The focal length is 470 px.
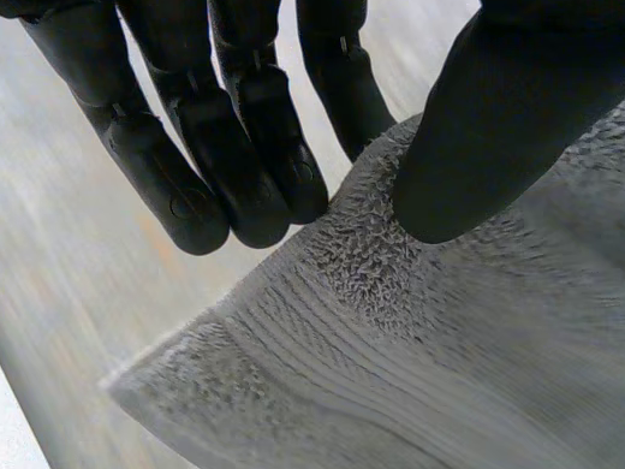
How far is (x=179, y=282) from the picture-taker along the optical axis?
1.583 ft

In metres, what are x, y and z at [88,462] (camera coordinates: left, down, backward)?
(0.240, 0.244, -0.492)

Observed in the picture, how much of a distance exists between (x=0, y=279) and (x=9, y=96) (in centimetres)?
19.7

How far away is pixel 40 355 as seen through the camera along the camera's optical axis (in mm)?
500

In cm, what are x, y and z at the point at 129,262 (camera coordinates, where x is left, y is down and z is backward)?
(19.0, 3.0, -48.9)

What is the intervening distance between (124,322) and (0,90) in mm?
282

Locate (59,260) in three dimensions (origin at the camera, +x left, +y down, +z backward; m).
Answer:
(0.270, 0.028, -0.500)

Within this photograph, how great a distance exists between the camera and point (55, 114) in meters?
0.500

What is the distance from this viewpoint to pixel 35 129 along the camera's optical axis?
0.504 m

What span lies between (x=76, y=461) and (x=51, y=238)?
24.0cm

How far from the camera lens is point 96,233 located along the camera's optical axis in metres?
0.494

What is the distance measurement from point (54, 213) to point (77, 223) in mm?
28

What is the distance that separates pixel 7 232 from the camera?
50.8cm

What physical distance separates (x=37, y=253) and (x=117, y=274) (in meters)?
0.095

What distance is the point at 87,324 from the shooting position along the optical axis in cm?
49.4

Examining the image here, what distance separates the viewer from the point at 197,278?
1.571 ft

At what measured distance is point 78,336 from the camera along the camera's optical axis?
49.6cm
